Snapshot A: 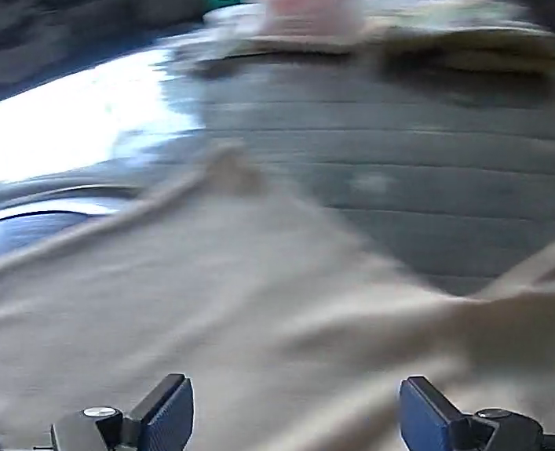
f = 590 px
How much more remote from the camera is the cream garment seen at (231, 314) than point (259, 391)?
It's 4.1 cm deeper.
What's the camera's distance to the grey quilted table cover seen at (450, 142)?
41.1 cm or so.
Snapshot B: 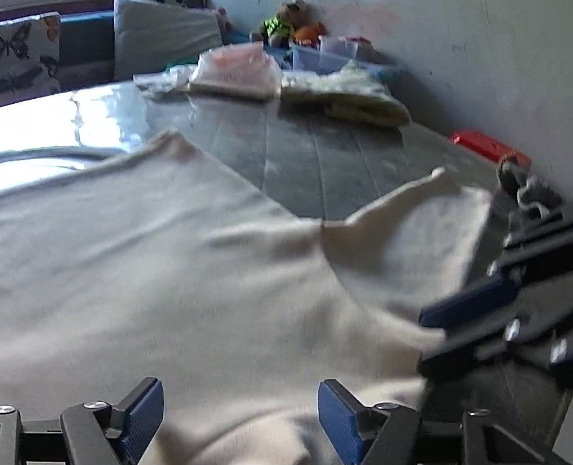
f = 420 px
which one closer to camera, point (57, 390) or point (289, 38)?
Point (57, 390), I think.
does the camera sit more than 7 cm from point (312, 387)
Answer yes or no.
yes
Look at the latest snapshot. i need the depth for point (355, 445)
Somewhere near 9.3 cm.
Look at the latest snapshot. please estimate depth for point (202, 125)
Looks like 47.1 cm.
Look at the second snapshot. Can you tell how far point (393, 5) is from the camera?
About 164.7 cm from the camera.
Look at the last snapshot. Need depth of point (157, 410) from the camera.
It's roughly 11.8 cm from the lens.
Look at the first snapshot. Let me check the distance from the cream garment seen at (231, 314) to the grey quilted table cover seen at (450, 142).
That's roughly 22.5 cm.
